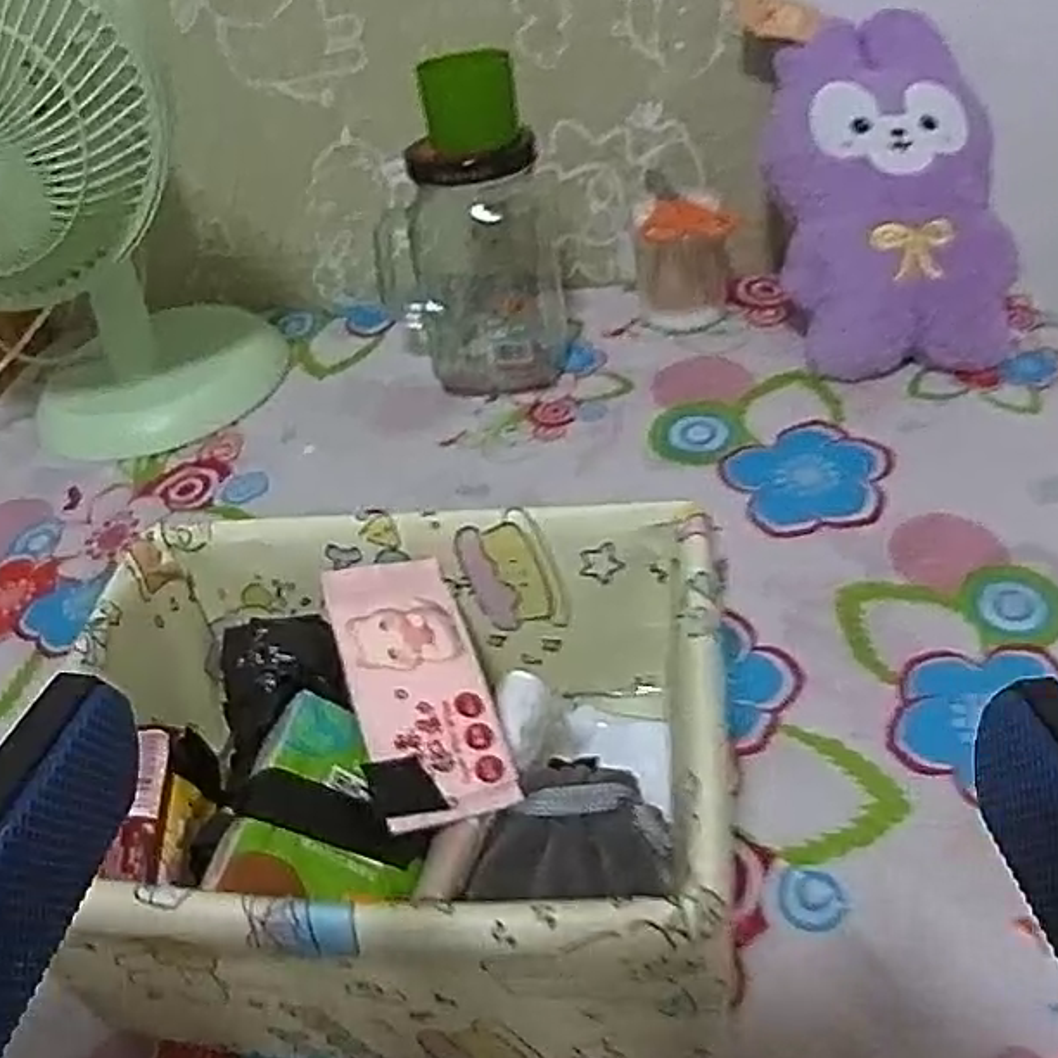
Using screen coordinates where y increases downward, is the dy needed to move a cursor from the purple plush bunny to the pink packet near (422,699) negative or positive?
positive

Suppose a pointer is wrongly resting on the purple plush bunny instead of the pink packet near (422,699). To fix it, should it slide left or right in the picture?
left

In a vertically flipped version of this photo, is the purple plush bunny on the left or right?
right

Would the pink packet near (422,699) overhang the gripper more than the purple plush bunny does?
no

Of the purple plush bunny and the pink packet near (422,699), is the purple plush bunny the one that isn't nearer the camera?
yes

If both were equally far from the lens, would the pink packet near (422,699) block less of the view behind it than the purple plush bunny?
yes

